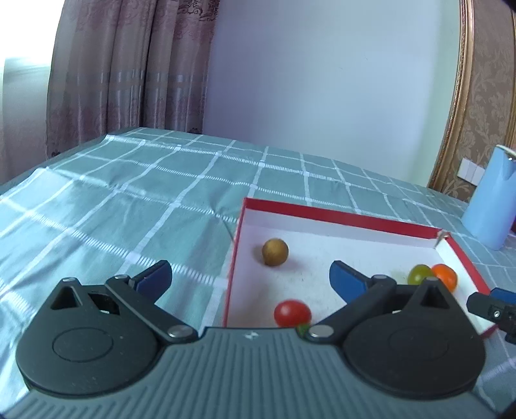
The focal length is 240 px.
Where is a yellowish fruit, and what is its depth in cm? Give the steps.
Location: (274, 250)
Edges: (275, 238), (275, 266)
Size in the image = 266 - 238 = 28 px
True size ≈ 2.7 cm
Depth = focal length · true size / size in the image = 240 · 2.7 / 28 = 23.1 cm
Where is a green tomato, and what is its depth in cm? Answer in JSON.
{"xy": [420, 272], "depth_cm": 20.8}
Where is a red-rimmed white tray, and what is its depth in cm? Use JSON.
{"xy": [319, 236], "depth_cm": 29.0}
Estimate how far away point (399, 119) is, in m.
0.918
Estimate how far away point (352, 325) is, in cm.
6.3
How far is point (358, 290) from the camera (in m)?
0.100
